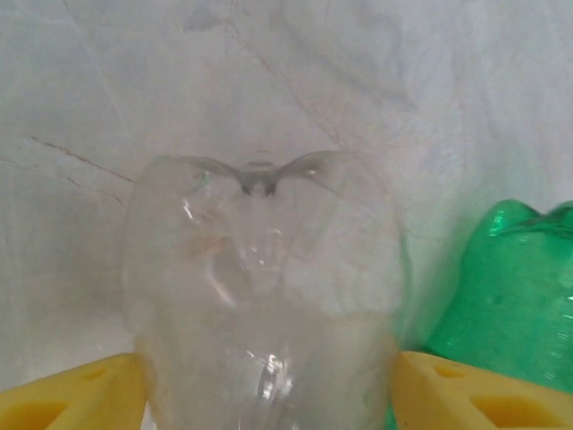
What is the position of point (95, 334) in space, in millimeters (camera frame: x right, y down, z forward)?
(-50, 31, 101)

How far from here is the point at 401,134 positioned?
0.150 m

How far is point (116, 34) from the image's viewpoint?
96 millimetres

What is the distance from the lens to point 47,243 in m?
0.093

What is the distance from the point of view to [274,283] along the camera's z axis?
0.372 ft

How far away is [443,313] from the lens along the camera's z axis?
16.6 centimetres

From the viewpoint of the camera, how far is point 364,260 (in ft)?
0.457

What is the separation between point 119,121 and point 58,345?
0.058m

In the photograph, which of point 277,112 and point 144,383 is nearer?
point 144,383

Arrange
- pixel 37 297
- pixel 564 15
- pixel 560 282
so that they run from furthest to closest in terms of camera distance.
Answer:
pixel 564 15
pixel 560 282
pixel 37 297

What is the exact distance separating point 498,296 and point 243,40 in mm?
120

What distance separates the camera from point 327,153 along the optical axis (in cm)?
13.3

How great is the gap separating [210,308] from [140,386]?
2.6 centimetres

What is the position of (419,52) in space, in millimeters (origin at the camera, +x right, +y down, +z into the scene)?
(48, -59, 150)

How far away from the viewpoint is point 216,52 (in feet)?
0.359

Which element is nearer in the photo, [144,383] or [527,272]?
[144,383]

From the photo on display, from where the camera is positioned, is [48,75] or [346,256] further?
[346,256]

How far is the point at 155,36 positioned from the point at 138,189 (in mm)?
39

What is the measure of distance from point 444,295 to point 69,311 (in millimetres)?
145

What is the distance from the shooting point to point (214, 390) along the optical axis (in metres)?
0.105

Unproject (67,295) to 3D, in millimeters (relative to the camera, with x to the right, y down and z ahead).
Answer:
(-54, 20, 97)

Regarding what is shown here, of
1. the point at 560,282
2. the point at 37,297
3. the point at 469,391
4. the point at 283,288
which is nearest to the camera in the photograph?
the point at 469,391

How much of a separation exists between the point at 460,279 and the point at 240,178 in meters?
0.104
